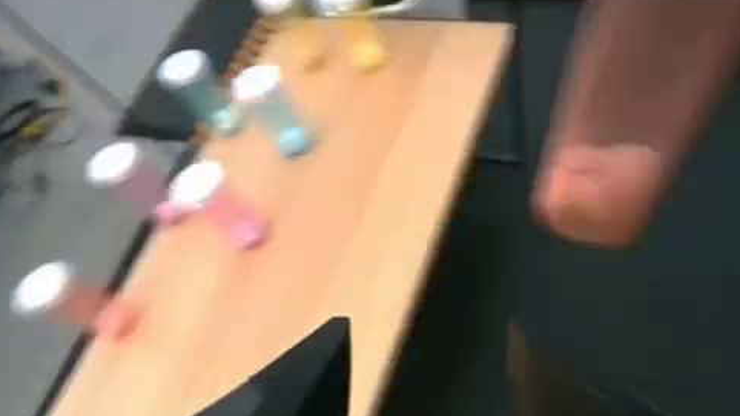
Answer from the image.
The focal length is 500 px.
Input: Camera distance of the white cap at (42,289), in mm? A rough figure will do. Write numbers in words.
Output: two hundred sixty-six millimetres
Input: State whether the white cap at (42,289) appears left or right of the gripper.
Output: left
